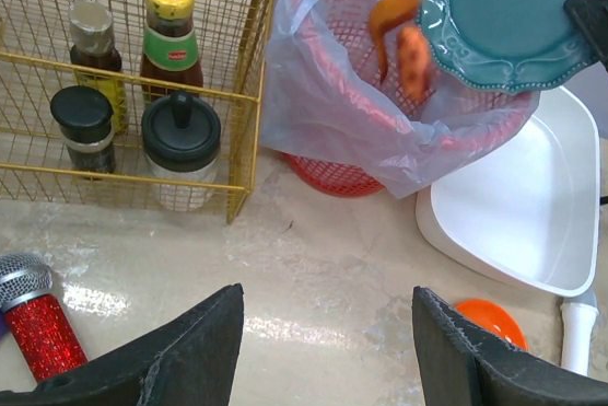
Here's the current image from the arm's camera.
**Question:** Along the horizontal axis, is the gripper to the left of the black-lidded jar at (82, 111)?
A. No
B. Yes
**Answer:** A.

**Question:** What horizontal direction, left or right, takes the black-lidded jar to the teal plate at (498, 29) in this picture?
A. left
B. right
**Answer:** B.

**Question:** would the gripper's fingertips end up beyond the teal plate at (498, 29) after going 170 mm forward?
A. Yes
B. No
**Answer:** B.

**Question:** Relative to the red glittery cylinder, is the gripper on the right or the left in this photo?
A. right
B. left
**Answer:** A.

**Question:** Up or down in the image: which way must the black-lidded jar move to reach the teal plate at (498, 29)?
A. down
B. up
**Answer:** B.

